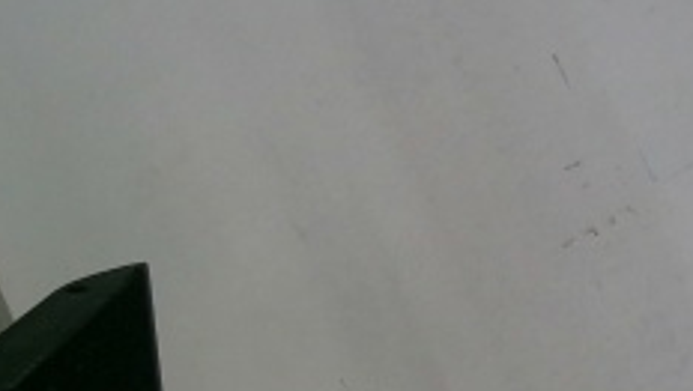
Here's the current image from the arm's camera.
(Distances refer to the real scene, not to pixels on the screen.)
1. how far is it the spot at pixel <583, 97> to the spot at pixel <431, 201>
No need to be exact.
The actual distance between the spot at pixel <583, 97> and the spot at pixel <431, 201> is close to 77 millimeters.
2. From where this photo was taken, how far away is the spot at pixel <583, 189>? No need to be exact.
The image puts the spot at pixel <583, 189> at a depth of 259 millimeters.
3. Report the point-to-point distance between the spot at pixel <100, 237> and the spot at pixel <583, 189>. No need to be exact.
As the crow flies, the spot at pixel <100, 237> to the spot at pixel <583, 189> is 193 millimeters.
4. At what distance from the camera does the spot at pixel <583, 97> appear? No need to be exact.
The spot at pixel <583, 97> lies at roughly 266 millimeters from the camera.
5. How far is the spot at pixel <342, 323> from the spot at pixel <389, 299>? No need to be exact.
The Euclidean distance from the spot at pixel <342, 323> to the spot at pixel <389, 299> measures 21 millimeters.
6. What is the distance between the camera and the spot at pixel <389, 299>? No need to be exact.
The spot at pixel <389, 299> lies at roughly 251 millimeters from the camera.
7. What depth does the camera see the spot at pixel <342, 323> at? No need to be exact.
From the lens, the spot at pixel <342, 323> is about 250 millimeters away.
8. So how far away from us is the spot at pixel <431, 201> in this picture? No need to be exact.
From where the picture was taken, the spot at pixel <431, 201> is about 258 millimeters away.
